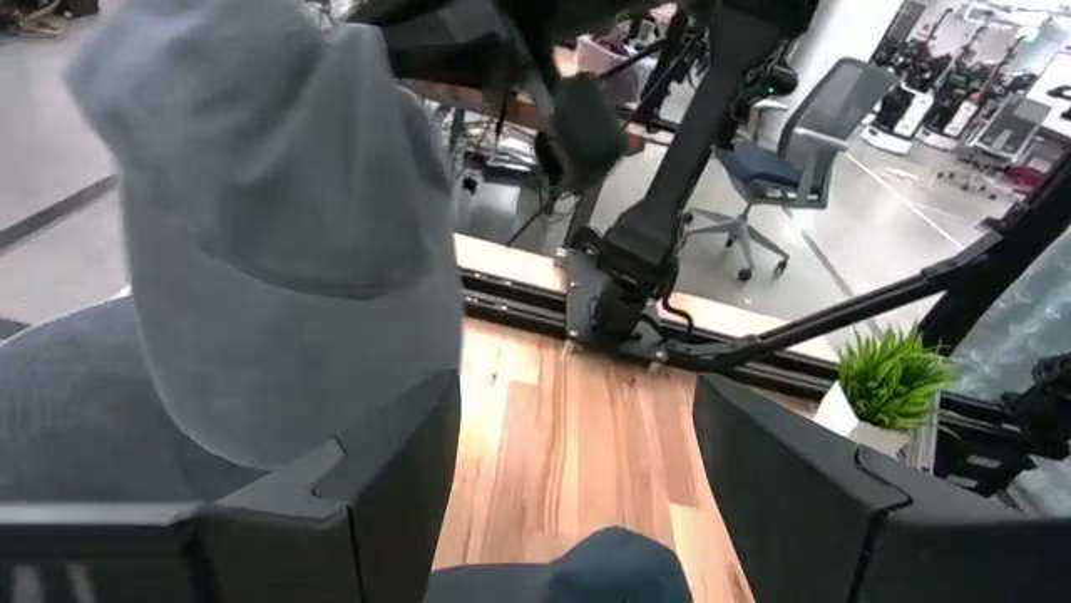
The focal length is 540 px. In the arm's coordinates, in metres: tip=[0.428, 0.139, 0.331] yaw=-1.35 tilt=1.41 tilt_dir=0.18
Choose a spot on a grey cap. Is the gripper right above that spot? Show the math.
Grey cap: pixel (268, 218)
Spot straight below the gripper: below the image
Offset right in the image ≈ -0.109 m
Offset up in the image ≈ 0.108 m
Image right, in the arm's axes = (cos(yaw), sin(yaw)) = (cos(-1.35), sin(-1.35)) = (0.219, -0.976)
Image up, in the arm's axes = (-sin(yaw), cos(yaw)) = (0.976, 0.219)
Move = offset right × image right + offset up × image up = -0.109 × (0.219, -0.976) + 0.108 × (0.976, 0.219) = (0.082, 0.130) m
Goal = tip + move = (0.428, 0.139) + (0.082, 0.130) = (0.510, 0.269) m
Length of the move = √(0.082² + 0.130²) = 0.154 m
Lined up (within 0.02 m)? 0.154 ≥ 0.02, so no
